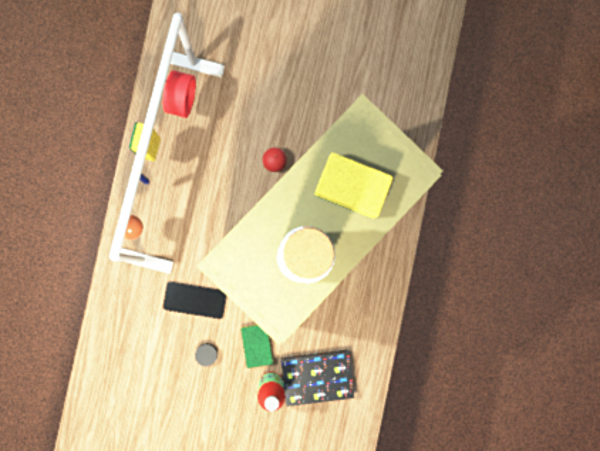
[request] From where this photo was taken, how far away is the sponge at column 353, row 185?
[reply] 0.8 metres
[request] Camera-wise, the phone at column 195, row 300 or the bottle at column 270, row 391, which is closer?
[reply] The bottle
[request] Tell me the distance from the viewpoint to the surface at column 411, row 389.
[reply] 2.1 metres
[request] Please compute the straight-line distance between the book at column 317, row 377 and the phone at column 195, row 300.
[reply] 0.4 metres
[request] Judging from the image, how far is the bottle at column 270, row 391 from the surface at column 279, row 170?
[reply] 0.5 metres
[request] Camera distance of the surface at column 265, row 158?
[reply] 1.2 metres
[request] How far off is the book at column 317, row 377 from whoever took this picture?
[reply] 1.2 metres
